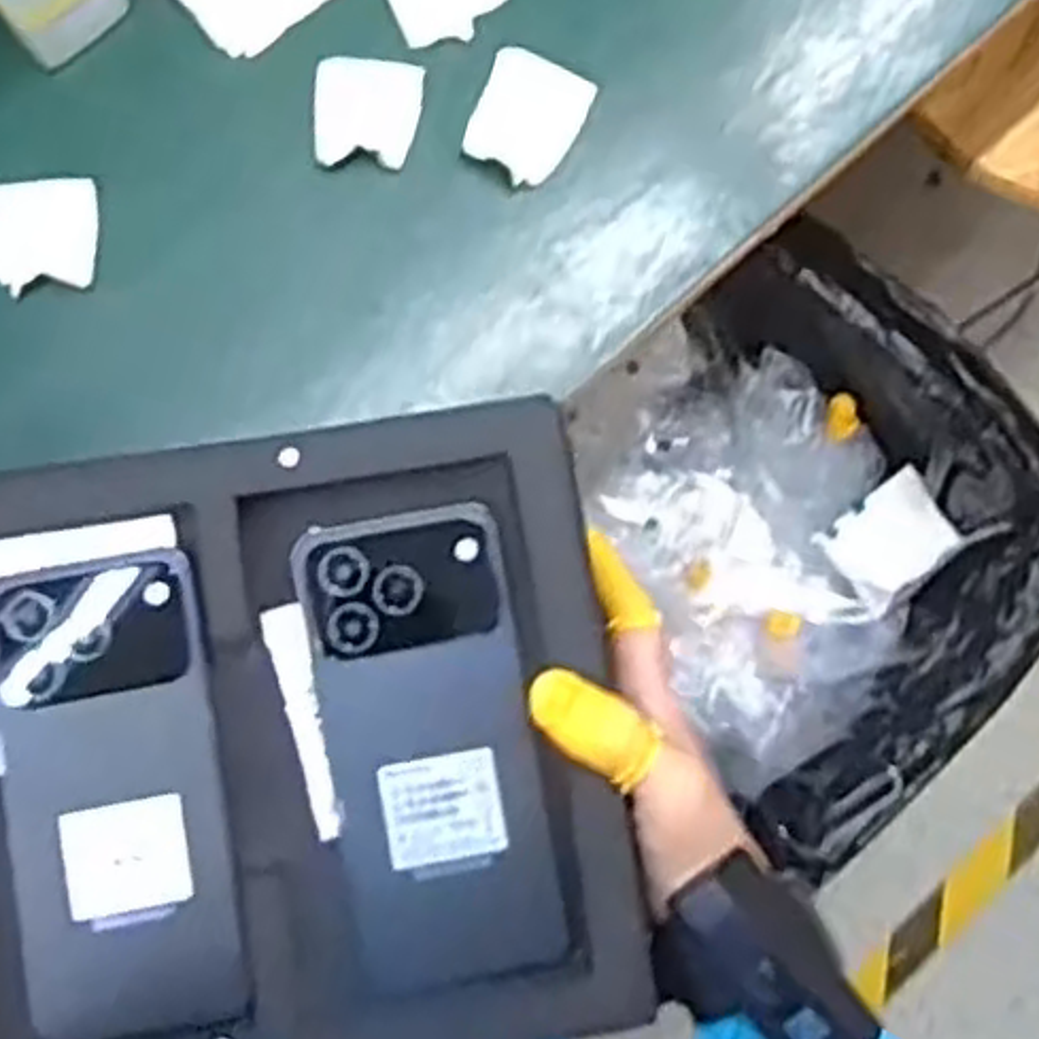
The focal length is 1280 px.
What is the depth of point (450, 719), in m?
0.460
